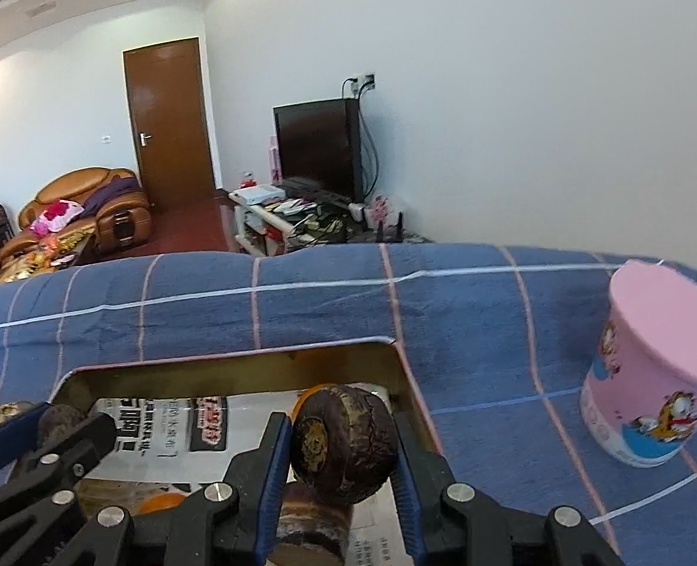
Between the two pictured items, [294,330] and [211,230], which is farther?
[211,230]

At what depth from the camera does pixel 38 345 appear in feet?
0.749

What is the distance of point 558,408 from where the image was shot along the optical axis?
0.190 metres

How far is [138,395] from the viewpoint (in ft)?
0.620

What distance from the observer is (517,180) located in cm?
96.0

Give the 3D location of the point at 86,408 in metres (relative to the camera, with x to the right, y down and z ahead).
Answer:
(-0.167, 0.074, 0.177)

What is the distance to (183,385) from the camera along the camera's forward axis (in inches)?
7.50

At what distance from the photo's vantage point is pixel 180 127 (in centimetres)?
364.1

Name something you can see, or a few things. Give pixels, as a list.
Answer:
- pink cartoon cup (662,383)

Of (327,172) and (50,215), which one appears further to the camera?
(50,215)

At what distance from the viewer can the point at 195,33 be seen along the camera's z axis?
3.269 meters

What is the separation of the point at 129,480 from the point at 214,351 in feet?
0.329

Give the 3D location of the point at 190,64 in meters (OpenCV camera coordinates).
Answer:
(-1.782, -2.622, 3.406)

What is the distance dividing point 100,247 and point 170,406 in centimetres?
316.8

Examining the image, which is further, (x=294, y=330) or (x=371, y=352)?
(x=294, y=330)

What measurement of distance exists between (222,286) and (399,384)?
13.5cm

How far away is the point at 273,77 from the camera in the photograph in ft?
7.050

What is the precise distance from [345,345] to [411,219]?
129.1 centimetres
